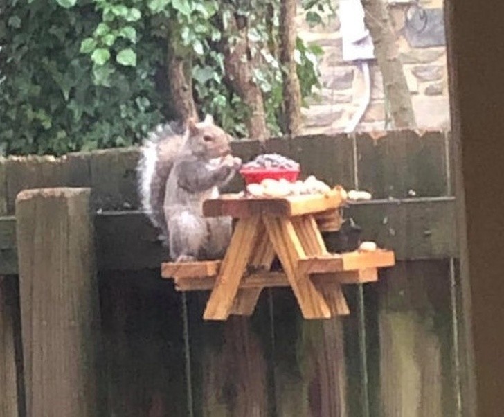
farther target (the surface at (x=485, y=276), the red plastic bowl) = The red plastic bowl
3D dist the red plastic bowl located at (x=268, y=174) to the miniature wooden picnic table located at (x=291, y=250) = 0.13 m
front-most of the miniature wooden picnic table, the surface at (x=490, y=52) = The surface at (x=490, y=52)
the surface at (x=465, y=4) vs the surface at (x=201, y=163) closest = The surface at (x=465, y=4)
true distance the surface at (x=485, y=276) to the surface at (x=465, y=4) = 0.24 m
